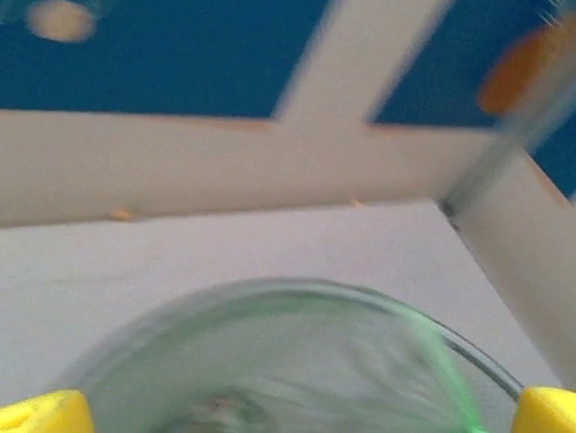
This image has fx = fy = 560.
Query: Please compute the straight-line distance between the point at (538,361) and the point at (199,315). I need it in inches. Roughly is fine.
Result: The segment joining the point at (538,361) and the point at (199,315) has a length of 24 in.
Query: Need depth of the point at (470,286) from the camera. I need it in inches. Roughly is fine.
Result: From where the picture was taken, the point at (470,286) is about 30 in away.
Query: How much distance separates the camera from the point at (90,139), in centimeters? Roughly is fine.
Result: In camera coordinates, the point at (90,139) has a depth of 51 cm.
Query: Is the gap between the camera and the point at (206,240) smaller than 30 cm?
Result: No
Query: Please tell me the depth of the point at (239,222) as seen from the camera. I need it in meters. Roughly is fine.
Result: Relative to the camera, the point at (239,222) sits at a depth of 0.66 m.
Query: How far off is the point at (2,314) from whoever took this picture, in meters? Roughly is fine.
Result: In camera coordinates, the point at (2,314) has a depth of 0.47 m.
